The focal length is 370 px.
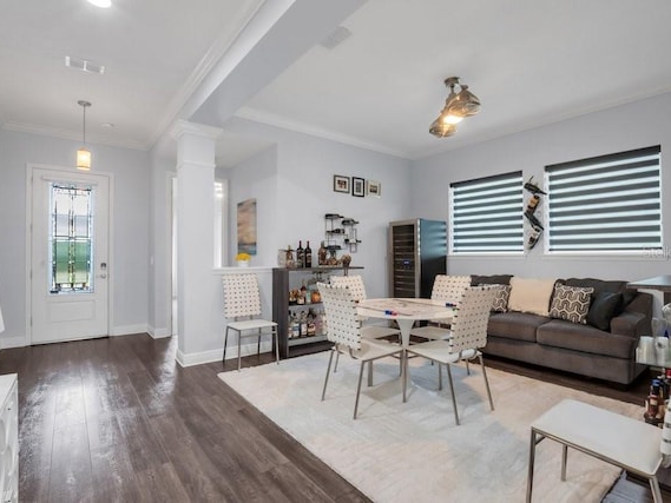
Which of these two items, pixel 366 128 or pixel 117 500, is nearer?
pixel 117 500

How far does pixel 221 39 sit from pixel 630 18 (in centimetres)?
292

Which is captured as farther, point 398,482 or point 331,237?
point 331,237

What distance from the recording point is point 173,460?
211 centimetres

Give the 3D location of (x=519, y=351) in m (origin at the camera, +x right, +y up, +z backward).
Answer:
(1.90, -1.03, -3.78)

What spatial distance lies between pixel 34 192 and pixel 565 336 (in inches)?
250

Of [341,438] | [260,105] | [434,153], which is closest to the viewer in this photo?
[341,438]

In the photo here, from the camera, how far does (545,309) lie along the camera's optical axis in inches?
157

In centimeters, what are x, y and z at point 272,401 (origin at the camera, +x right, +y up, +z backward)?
(-50, -119, -290)

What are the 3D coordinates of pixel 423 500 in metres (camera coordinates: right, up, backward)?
(0.42, -1.19, -1.75)

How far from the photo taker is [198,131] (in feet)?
13.0

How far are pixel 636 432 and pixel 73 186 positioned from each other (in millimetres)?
6150

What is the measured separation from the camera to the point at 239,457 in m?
2.13

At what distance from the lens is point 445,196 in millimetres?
5588

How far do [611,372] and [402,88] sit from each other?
3.23 metres

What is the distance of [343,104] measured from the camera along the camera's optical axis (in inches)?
159

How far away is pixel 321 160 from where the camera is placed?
16.0 ft

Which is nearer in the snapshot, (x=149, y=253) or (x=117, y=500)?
(x=117, y=500)

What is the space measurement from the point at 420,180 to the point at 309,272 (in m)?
2.58

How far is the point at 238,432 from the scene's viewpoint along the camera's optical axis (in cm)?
242

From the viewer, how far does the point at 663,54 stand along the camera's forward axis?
120 inches

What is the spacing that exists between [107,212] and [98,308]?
1.34 metres

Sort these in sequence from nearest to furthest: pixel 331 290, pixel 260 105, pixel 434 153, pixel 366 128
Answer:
pixel 331 290
pixel 260 105
pixel 366 128
pixel 434 153
